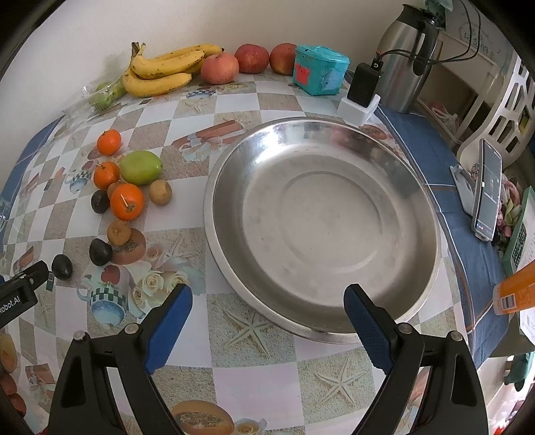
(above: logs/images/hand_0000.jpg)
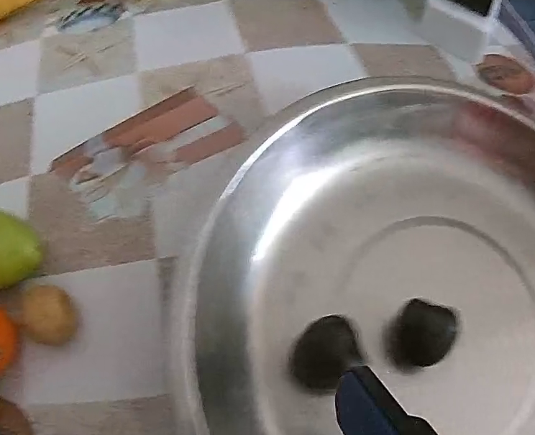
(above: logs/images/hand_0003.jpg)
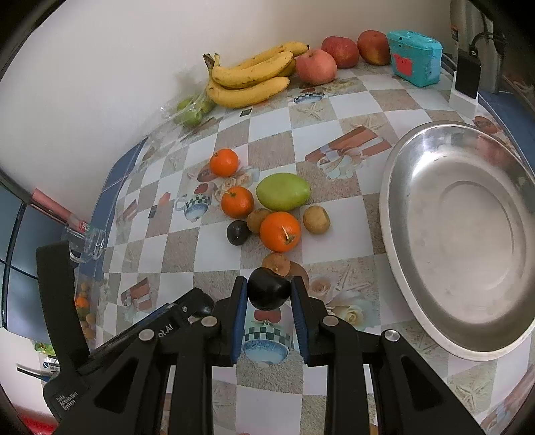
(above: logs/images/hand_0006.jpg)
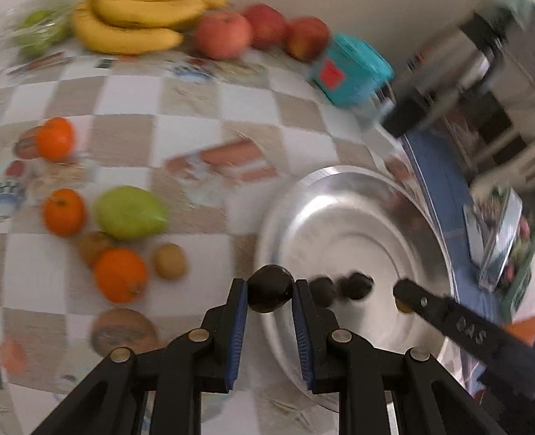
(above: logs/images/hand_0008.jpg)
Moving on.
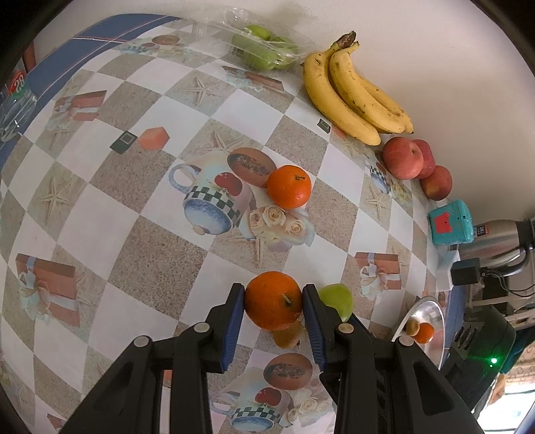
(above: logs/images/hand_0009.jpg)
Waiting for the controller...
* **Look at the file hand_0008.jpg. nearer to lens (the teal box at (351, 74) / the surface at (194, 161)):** The surface at (194, 161)
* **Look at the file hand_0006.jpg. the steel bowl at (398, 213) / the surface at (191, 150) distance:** 0.347 meters
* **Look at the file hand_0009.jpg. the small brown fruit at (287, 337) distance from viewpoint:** 0.156 meters
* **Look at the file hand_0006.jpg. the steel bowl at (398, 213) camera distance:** 0.152 meters
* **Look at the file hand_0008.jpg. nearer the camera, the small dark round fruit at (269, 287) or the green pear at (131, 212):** The small dark round fruit
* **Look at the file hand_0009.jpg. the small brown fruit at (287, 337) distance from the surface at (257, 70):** 0.341 meters
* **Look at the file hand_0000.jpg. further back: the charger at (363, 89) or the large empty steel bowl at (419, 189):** The charger
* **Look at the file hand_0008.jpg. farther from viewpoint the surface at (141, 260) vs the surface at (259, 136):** The surface at (259, 136)
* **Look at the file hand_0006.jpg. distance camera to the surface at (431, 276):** 0.131 meters
